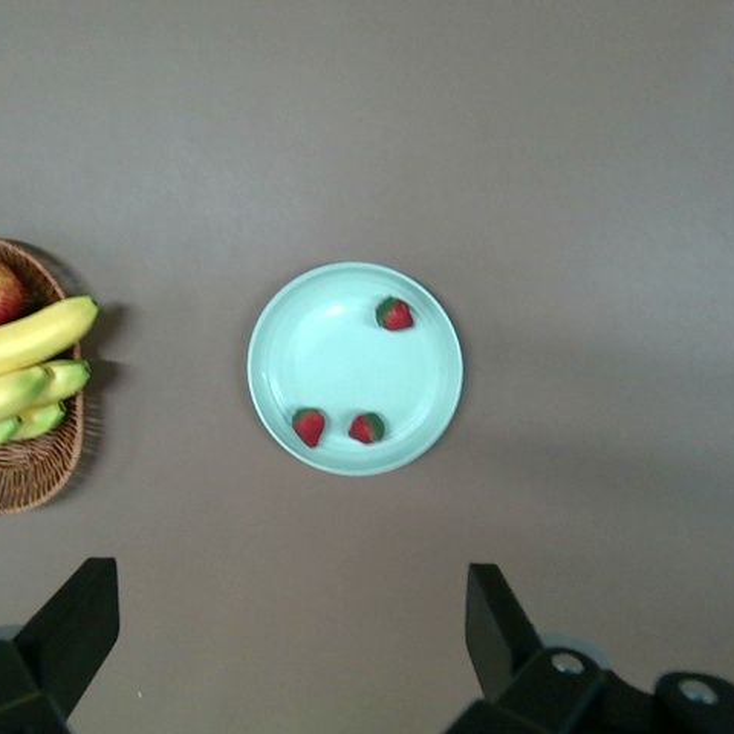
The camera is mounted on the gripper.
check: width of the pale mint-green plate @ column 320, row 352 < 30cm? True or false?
true
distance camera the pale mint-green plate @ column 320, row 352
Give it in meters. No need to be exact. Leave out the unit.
0.57
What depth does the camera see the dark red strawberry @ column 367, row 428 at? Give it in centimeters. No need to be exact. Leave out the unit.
56
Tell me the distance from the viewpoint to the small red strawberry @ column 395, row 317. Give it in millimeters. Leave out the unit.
538
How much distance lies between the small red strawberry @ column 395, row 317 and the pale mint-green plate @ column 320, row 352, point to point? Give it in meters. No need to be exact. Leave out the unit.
0.08
